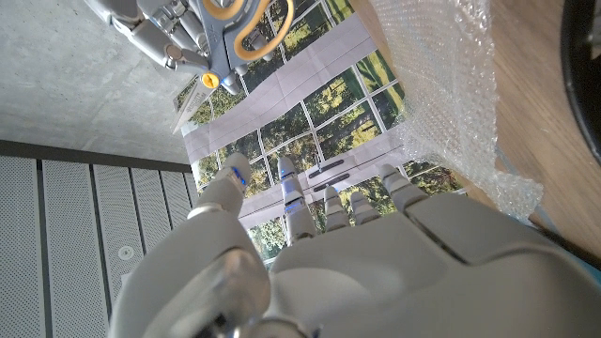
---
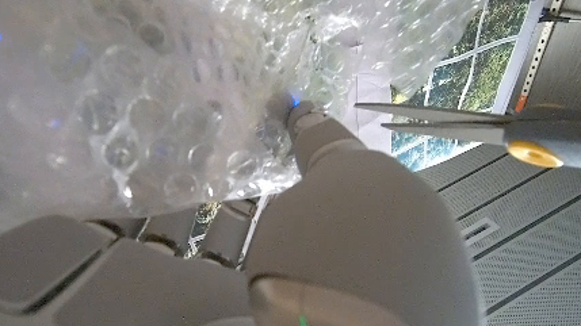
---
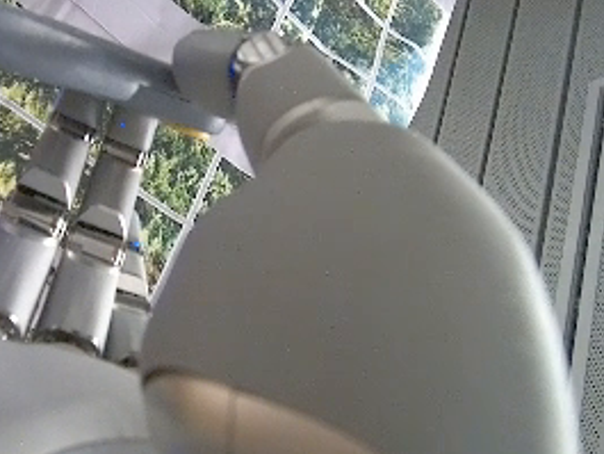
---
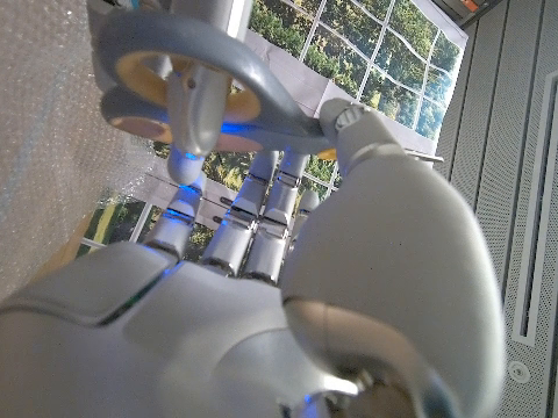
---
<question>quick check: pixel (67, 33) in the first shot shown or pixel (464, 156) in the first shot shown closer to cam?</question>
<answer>Pixel (464, 156) in the first shot shown</answer>
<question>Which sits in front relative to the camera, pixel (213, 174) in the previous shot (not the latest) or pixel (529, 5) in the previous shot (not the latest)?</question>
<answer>Pixel (213, 174) in the previous shot (not the latest)</answer>
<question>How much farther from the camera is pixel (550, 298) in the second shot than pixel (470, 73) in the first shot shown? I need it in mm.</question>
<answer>1133 millimeters</answer>
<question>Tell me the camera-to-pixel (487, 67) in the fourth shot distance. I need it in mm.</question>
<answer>1506 millimeters</answer>
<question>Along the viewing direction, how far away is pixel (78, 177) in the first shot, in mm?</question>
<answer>1144 millimeters</answer>
